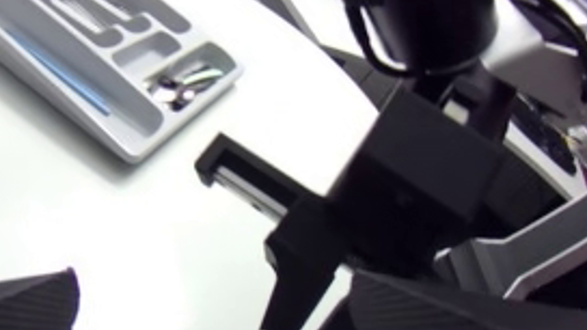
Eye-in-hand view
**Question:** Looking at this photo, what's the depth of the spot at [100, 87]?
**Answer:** 0.534 m

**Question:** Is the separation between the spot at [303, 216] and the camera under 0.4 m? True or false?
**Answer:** true

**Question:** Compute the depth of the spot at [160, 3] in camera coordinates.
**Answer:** 0.676 m

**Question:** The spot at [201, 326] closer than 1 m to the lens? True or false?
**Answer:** true

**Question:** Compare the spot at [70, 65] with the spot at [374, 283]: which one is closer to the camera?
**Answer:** the spot at [374, 283]

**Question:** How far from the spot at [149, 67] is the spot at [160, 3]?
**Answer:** 0.168 m

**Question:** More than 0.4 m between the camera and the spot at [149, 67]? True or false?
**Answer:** true

